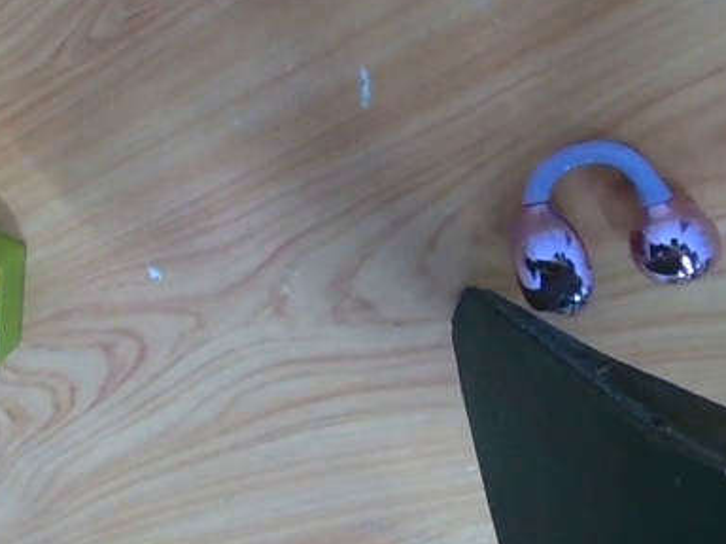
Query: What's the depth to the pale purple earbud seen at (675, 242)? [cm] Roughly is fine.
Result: The pale purple earbud seen at (675, 242) sits about 13 centimeters away.
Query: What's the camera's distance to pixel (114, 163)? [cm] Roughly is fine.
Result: It's 16 centimeters away.
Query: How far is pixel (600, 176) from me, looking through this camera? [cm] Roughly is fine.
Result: Around 14 centimeters.
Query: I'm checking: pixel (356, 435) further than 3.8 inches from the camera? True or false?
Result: True.
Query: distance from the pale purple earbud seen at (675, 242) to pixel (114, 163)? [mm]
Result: The distance is about 101 millimeters.
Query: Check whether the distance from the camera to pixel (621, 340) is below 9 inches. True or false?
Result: True.
